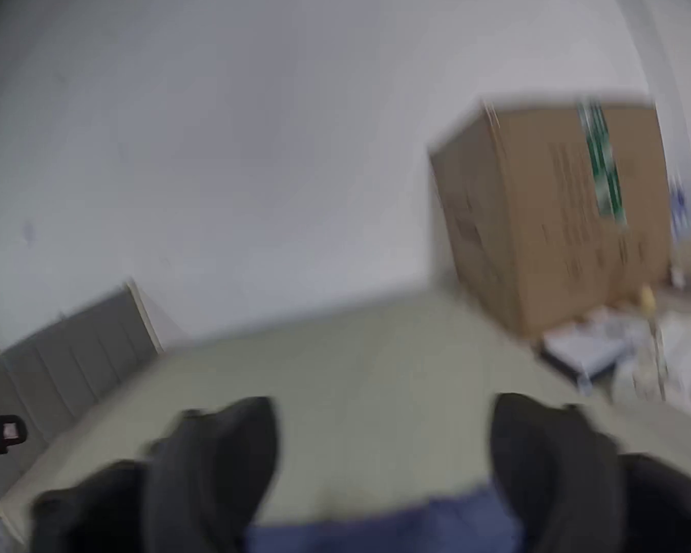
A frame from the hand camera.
The spot at 277,276 appears at a camera distance of 1.205 meters.
Relative to the camera, the spot at 491,308 sits at a depth of 0.741 meters.
Relative to the camera, the spot at 473,440 sits at a depth of 0.378 meters.
Between the spot at 319,125 and the spot at 458,367, the greater distance from the camera belongs to the spot at 319,125.
A string stretched from the spot at 401,98 to the spot at 451,138 would measure 0.420 meters.
The depth of the spot at 451,138 is 0.715 meters.
The z-distance from the camera to the spot at 401,98 is 0.985 meters.
The spot at 319,125 lies at a distance from the spot at 473,440 of about 1.116 meters.
